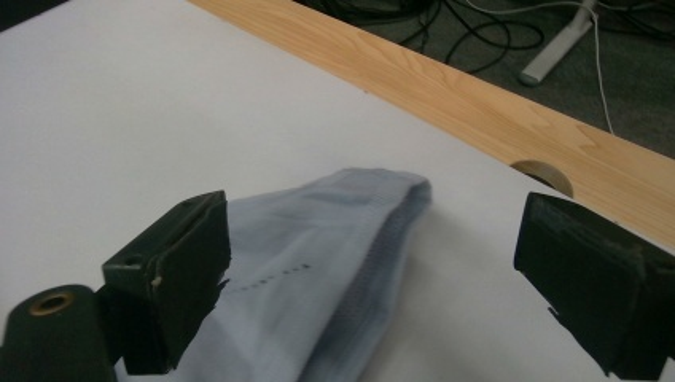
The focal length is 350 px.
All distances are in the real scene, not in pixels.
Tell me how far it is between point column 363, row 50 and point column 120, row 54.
roughly 0.25 m
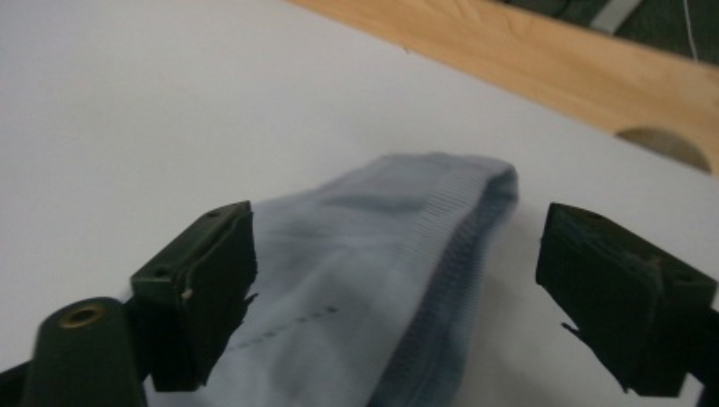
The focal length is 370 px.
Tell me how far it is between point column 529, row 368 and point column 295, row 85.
roughly 0.20 m
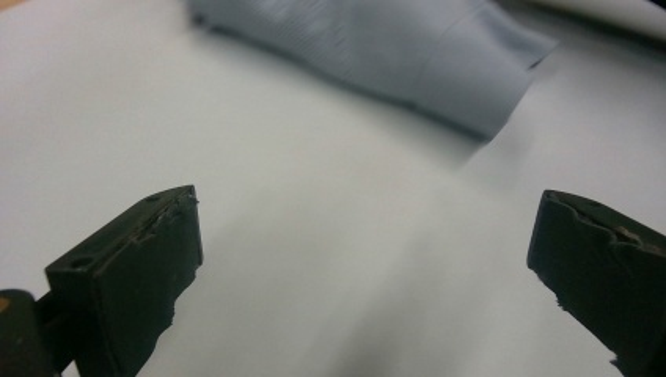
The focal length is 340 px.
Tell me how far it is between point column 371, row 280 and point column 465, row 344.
roughly 0.05 m
